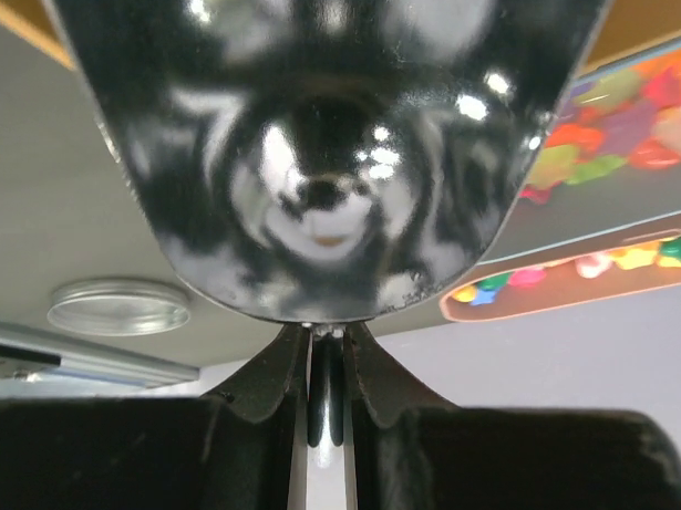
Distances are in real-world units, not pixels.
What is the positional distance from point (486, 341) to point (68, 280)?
0.43 meters

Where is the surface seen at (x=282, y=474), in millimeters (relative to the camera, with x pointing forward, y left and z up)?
(60, 8, -31)

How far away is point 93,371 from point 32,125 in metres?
0.41

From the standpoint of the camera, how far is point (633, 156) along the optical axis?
0.16 meters

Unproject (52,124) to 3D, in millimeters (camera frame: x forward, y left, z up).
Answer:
(140, 94, 43)

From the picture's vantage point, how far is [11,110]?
0.13 meters

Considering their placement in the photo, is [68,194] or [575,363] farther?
[575,363]

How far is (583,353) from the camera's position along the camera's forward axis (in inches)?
19.01

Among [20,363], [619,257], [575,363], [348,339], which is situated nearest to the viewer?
[348,339]

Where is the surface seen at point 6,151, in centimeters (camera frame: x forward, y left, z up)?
(14.9, 11.6, 3.6)

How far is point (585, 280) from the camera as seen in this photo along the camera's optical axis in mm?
274

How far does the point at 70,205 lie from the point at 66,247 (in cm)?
4.3

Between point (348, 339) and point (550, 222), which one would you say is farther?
point (550, 222)

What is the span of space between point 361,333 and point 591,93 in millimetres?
108

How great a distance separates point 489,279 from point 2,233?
0.25m

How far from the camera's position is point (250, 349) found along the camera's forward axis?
47.4cm

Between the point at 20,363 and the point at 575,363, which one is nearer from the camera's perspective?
the point at 20,363

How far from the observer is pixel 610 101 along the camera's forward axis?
0.466 ft

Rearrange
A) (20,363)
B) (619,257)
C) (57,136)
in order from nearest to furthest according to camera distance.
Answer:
(57,136) → (619,257) → (20,363)

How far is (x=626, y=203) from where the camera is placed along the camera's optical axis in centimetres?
16.8

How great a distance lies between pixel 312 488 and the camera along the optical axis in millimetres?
506

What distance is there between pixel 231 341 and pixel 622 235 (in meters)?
0.35

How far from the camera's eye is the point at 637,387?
45.8cm
